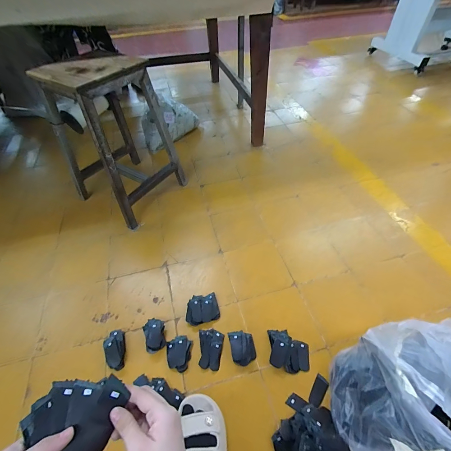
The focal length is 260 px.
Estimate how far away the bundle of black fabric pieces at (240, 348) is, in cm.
72.9
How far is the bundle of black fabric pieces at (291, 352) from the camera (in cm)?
72.1
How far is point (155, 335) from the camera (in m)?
0.740
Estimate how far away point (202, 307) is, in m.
0.798
